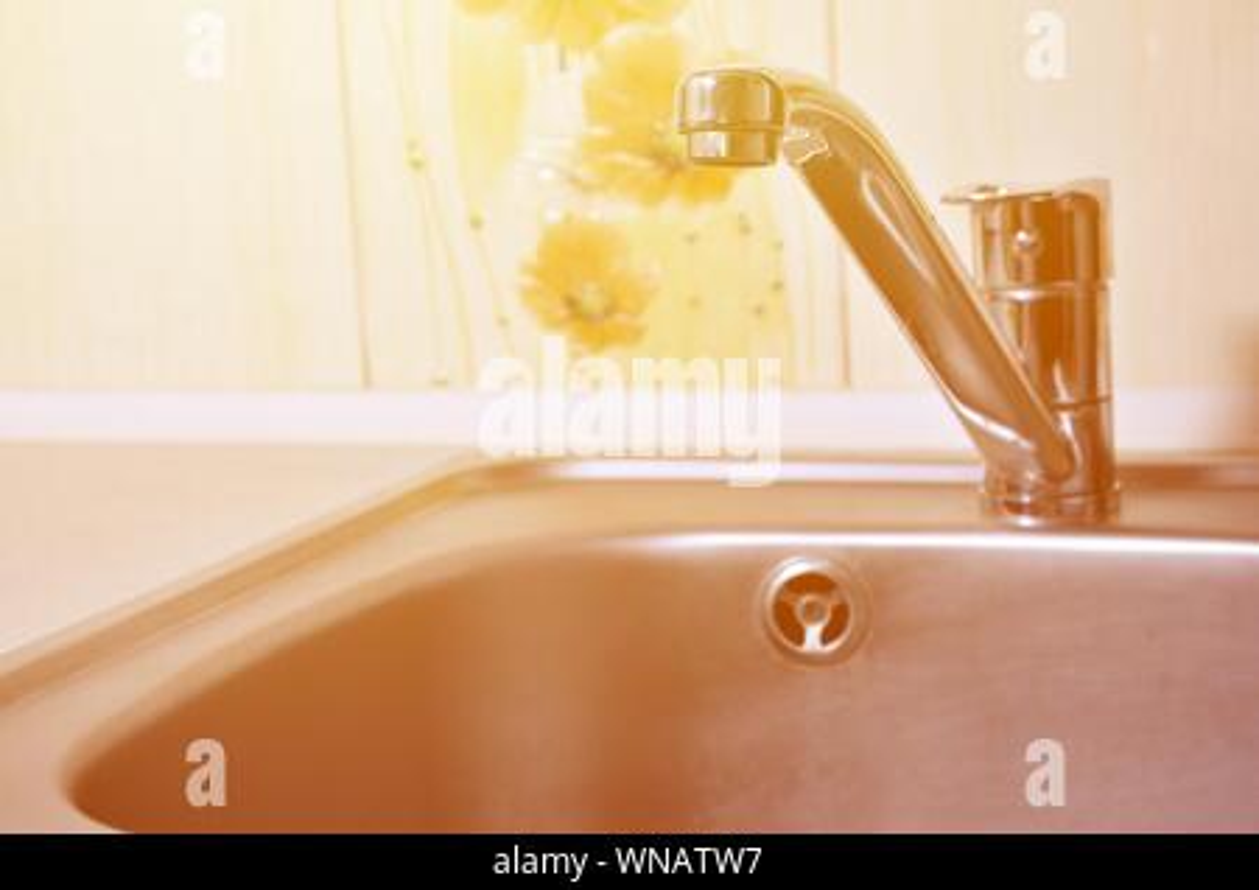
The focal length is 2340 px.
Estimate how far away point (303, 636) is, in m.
0.842
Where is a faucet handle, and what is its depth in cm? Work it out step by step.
Position in the image: (1039, 233)
Edge pixels: (947, 202), (1109, 236)
Size in pixels = sqrt((1109 - 947)**2 + (236 - 202)**2) = 166 px
True size ~ 6.4 cm
Distance from the camera = focal length * true size / size in pixels = 2340 * 6.4 / 166 = 90.2 cm
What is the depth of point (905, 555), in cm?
93.0
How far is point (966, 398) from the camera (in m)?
0.899
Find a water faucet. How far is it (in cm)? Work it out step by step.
Position in the image: (933, 292)
Edge pixels: (742, 68), (1117, 505)
Size in pixels = sqrt((1117 - 742)**2 + (505 - 68)**2) = 576 px
True size ~ 22.1 cm
Distance from the camera = focal length * true size / size in pixels = 2340 * 22.1 / 576 = 89.8 cm
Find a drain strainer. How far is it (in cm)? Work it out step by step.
Position in the image: (815, 611)
Edge pixels: (767, 577), (863, 639)
Size in pixels = sqrt((863 - 767)**2 + (639 - 577)**2) = 114 px
True size ~ 4.5 cm
Distance from the camera = focal length * true size / size in pixels = 2340 * 4.5 / 114 = 92.4 cm
